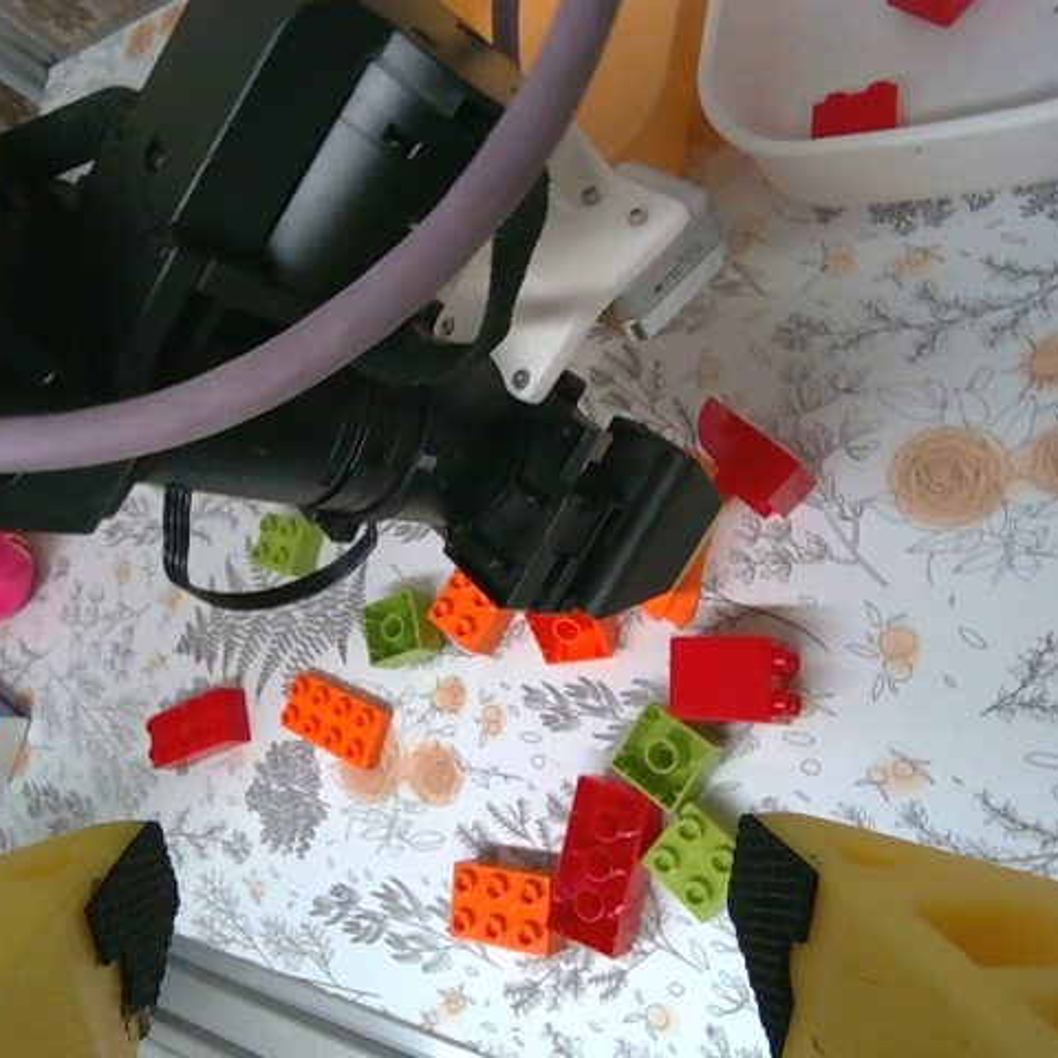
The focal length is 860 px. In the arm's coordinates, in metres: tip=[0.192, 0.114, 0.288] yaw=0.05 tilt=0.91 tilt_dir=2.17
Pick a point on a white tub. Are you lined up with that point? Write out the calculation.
White tub: at (1034, 109)
Where the gripper would land if lowered vertically: (870, 806)
Error right in the picture ≈ 0.091 m
Error up in the picture ≈ 0.213 m
Picture right, in the arm's axes = (cos(yaw), sin(yaw)) = (cos(0.05), sin(0.05)) = (0.999, 0.050)
Picture up, in the arm's axes = (-sin(yaw), cos(yaw)) = (-0.050, 0.999)
Move = error right × picture right + error up × picture up = 0.091 × (0.999, 0.050) + 0.213 × (-0.050, 0.999) = (0.080, 0.217) m
New position = tip + move = (0.192, 0.114) + (0.080, 0.217) = (0.272, 0.331) m
Distance to move = √(0.080² + 0.217²) = 0.231 m
Lined up (within 0.02 m)? 0.231 ≥ 0.02, so no
